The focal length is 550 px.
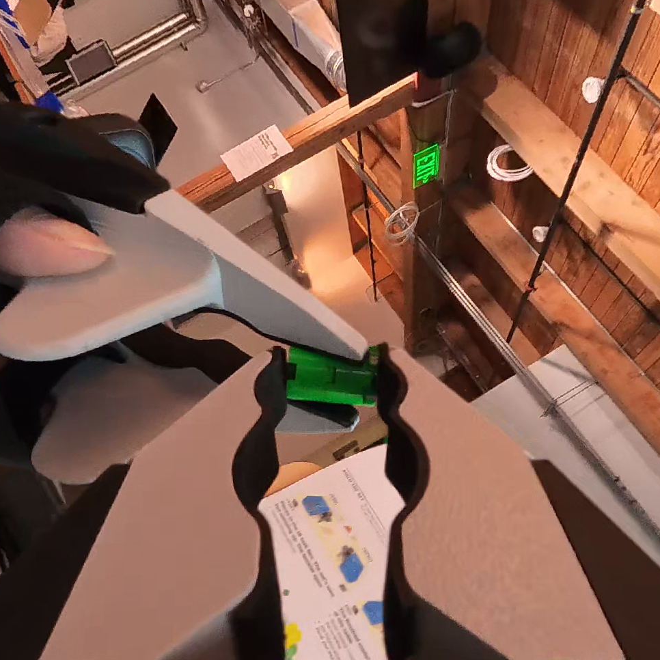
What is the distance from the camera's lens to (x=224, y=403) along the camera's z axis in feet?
0.356

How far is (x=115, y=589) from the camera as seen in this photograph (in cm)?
6.9

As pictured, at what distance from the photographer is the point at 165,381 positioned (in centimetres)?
15.2

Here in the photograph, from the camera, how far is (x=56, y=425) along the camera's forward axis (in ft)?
0.460

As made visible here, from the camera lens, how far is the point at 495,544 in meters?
0.075

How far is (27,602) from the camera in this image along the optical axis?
6.7cm

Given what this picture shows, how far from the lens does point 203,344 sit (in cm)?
16.4

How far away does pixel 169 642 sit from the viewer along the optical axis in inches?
2.42

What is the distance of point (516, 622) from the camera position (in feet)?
0.208
